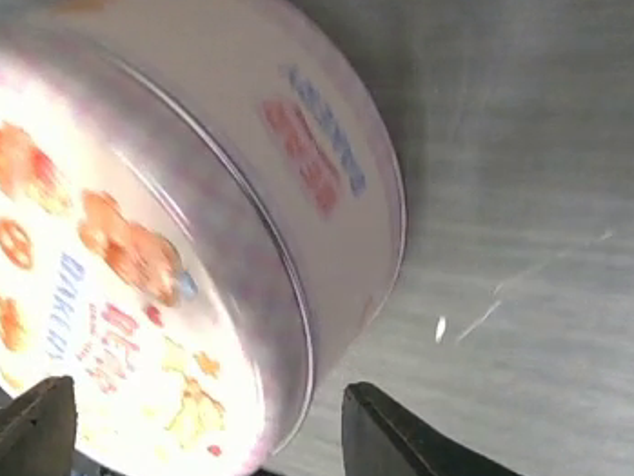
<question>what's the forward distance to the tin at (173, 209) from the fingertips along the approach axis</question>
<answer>For the fingertips to be even with the tin at (173, 209), the arm must advance 2.1cm.</answer>
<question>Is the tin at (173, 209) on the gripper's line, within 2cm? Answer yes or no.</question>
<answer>No</answer>
